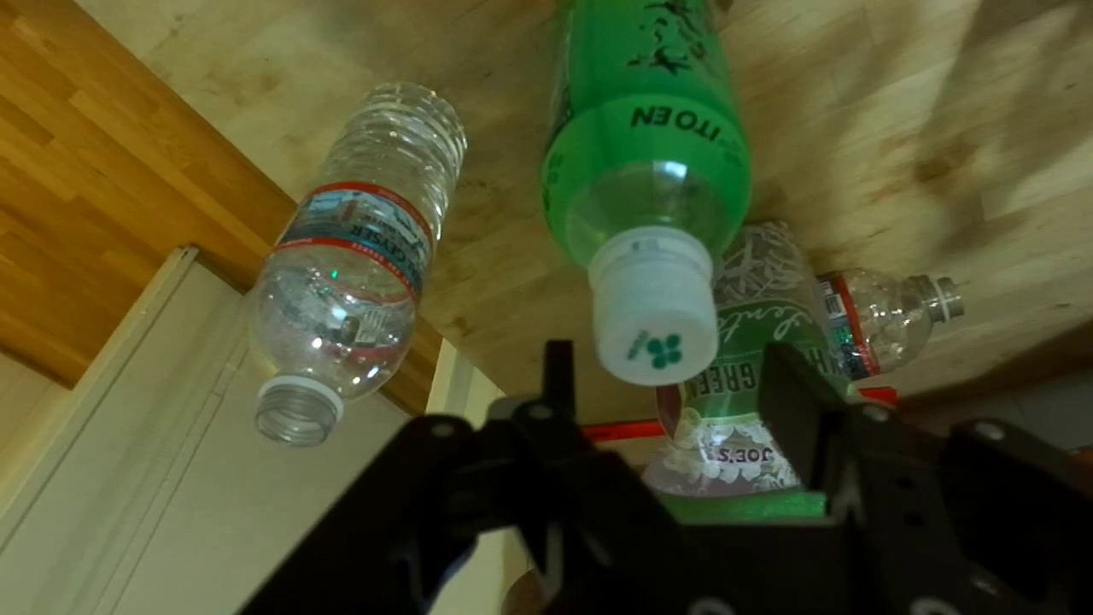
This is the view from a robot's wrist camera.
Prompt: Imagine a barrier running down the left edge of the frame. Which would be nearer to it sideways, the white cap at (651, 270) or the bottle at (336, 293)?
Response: the bottle

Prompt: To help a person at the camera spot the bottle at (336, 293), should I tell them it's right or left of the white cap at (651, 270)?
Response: left

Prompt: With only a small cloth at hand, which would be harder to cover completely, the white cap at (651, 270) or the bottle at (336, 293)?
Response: the bottle

